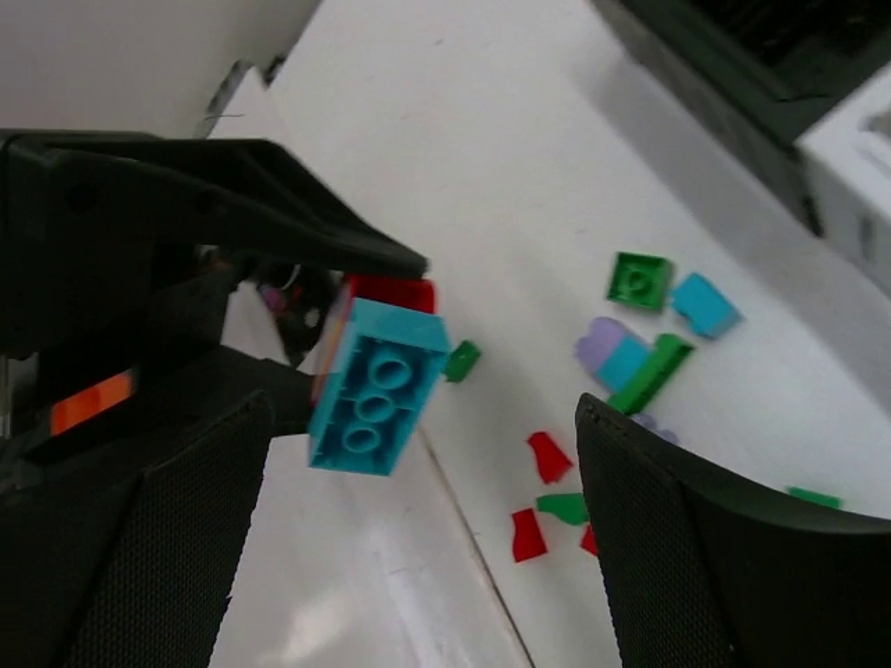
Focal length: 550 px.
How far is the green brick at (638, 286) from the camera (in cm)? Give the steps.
Actual size ~ 3.1 cm
Endpoints: (634, 305), (645, 256)
Size in pixels = sqrt((645 - 634)**2 + (305 - 256)**2) = 50 px
Depth = focal length * actual size / size in pixels = 550 * 3.1 / 50 = 34.1 cm
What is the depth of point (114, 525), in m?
0.08
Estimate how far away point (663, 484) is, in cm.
8.9
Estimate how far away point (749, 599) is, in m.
0.06
